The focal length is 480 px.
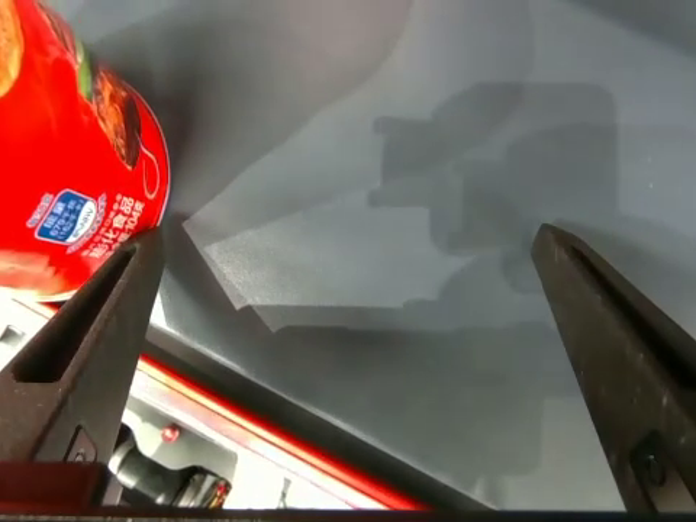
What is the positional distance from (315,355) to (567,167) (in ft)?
0.288

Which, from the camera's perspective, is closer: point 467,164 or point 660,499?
point 660,499

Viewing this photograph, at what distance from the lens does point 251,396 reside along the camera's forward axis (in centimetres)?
12.8

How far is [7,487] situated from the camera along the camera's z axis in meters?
0.057

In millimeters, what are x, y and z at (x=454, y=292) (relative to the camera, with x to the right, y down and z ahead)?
(29, 9, 133)

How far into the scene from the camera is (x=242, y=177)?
0.435 ft

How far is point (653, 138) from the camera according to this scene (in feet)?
0.462

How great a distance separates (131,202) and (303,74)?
6.2cm

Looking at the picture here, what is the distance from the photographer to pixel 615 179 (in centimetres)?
13.9

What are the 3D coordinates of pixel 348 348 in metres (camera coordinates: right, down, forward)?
(0.000, 0.024, 0.129)

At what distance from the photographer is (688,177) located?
5.53 inches

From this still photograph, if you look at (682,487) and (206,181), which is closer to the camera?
(682,487)

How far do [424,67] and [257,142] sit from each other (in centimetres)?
5.3

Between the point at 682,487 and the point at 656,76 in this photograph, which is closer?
the point at 682,487

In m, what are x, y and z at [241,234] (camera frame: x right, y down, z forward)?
(-0.029, -0.007, 0.131)

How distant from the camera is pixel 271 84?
0.136 metres

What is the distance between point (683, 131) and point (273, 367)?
0.132m

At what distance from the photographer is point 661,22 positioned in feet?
0.475

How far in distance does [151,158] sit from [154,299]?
36 mm

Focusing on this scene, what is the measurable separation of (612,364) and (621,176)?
67 mm

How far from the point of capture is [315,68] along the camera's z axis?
0.138 meters
